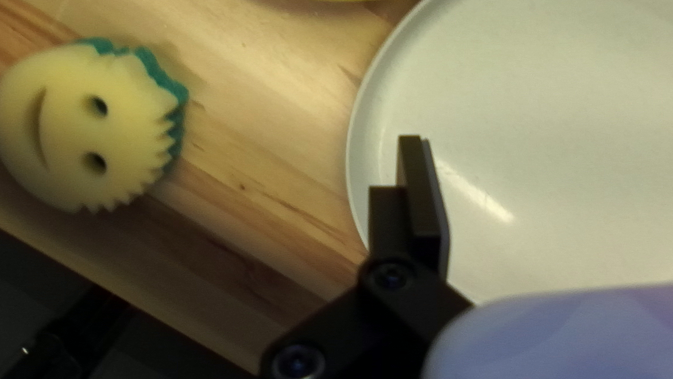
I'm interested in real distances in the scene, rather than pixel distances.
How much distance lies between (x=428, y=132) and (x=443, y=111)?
0.051ft

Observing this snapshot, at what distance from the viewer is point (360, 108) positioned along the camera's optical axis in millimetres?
338

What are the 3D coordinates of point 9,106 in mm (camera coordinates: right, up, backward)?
(-180, 46, -339)

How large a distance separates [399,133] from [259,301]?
0.505 feet

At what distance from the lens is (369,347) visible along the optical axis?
0.320 feet

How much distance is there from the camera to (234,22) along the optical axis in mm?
348

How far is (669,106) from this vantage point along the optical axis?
33.5 cm

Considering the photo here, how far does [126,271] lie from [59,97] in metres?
0.14

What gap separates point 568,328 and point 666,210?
0.33 metres

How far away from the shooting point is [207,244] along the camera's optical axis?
1.336 ft

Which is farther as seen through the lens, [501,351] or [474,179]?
[474,179]

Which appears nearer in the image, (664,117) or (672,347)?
(672,347)

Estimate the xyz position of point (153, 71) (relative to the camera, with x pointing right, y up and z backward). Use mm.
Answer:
(-105, 68, -349)

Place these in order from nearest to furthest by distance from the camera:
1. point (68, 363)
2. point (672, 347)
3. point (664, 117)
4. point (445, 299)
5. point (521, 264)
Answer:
point (672, 347) < point (445, 299) < point (664, 117) < point (521, 264) < point (68, 363)

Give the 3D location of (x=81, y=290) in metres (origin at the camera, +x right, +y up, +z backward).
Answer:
(-0.218, -0.086, -0.534)

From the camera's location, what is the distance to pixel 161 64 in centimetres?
36.2

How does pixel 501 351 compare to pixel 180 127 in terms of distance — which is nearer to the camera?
pixel 501 351

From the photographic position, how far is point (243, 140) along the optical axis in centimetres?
37.6

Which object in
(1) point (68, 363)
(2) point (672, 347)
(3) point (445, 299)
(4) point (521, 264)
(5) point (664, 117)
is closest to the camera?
(2) point (672, 347)

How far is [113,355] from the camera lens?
1.734 feet

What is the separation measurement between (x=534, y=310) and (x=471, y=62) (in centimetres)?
28.0

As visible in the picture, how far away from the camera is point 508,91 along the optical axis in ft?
1.12

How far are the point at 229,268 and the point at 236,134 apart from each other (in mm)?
94
